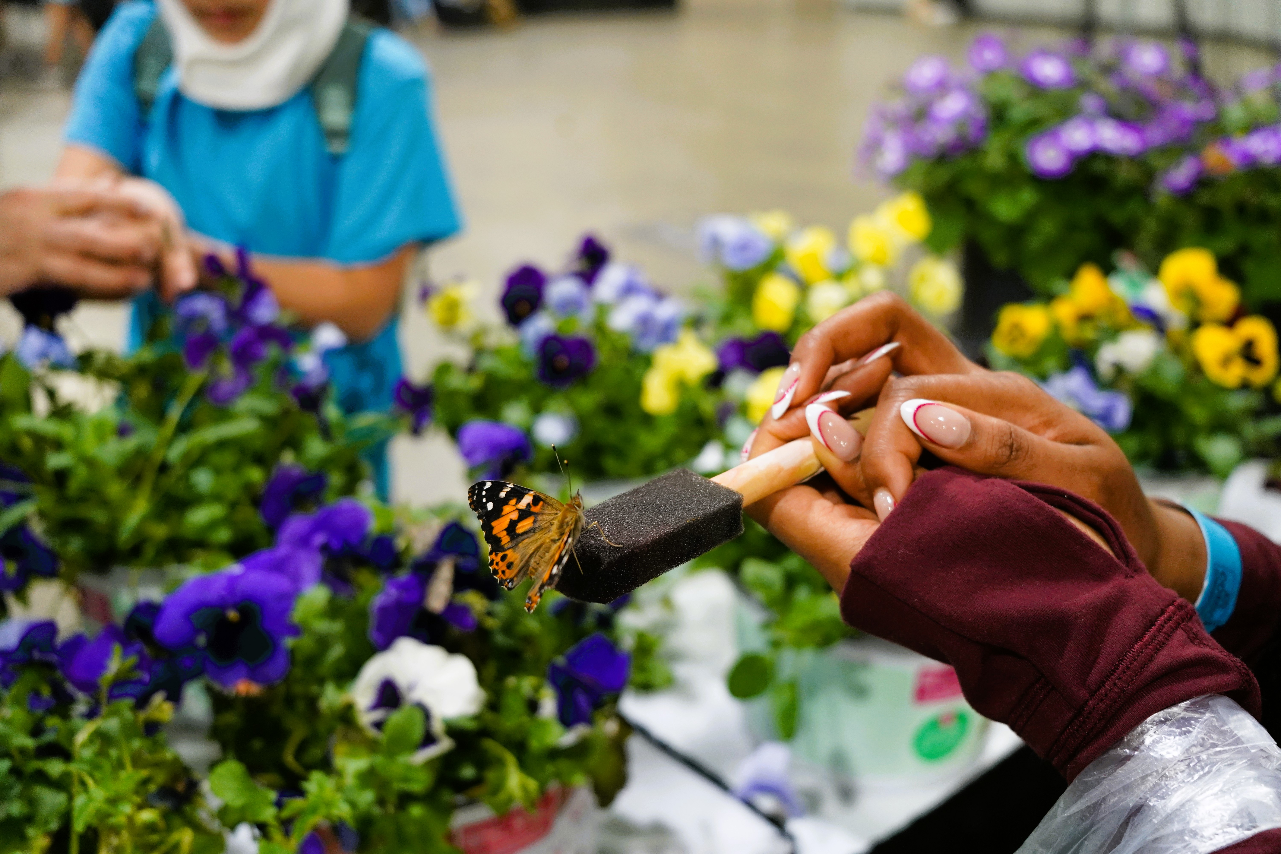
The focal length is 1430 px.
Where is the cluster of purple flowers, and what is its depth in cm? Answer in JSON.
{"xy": [1099, 123], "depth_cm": 140.0}
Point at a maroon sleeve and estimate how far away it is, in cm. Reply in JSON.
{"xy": [1034, 613], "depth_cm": 51.3}
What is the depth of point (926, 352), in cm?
59.0
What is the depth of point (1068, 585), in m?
0.516
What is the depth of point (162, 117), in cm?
104.2
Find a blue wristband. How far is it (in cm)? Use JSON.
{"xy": [1217, 572], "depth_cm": 57.7}
